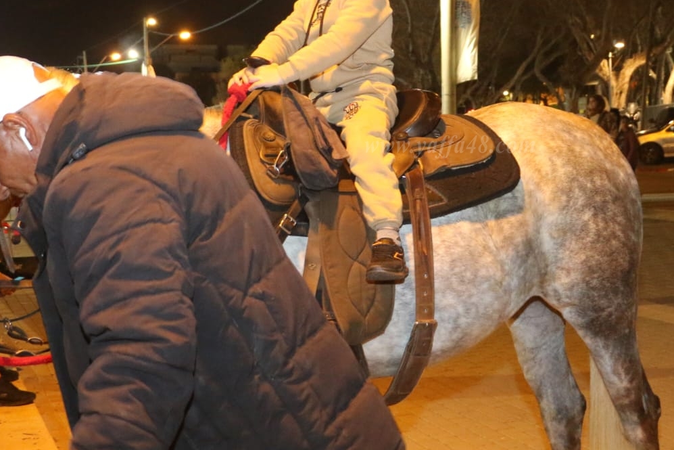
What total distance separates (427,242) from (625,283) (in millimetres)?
1113

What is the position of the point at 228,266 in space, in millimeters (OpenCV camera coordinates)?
(-213, 82, 2300)

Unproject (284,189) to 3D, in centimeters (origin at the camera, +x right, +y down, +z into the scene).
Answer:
(-17, -12, 381)

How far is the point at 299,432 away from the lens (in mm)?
2449

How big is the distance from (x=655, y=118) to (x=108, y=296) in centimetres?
4040

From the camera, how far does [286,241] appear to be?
3951 mm

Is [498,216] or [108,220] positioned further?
[498,216]

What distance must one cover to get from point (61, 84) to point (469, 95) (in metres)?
40.8

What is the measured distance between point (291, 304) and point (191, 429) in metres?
0.33

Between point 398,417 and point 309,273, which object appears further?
point 398,417

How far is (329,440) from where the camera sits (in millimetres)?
2488

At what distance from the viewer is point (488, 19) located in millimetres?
39511

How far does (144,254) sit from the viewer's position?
7.06 ft

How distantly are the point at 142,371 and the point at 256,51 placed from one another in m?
2.66

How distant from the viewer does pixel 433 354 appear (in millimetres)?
4225

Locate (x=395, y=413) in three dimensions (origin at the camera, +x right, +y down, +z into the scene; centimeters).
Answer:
(38, 121, 743)

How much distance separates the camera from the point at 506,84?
48391 mm

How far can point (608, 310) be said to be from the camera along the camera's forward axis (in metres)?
4.67

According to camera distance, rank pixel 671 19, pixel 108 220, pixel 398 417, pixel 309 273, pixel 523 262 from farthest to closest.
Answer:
pixel 671 19 → pixel 398 417 → pixel 523 262 → pixel 309 273 → pixel 108 220

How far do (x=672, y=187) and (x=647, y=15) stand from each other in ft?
56.1

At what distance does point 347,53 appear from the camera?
163 inches

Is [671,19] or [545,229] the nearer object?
[545,229]

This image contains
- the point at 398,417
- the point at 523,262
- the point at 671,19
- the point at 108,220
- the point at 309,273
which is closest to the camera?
the point at 108,220
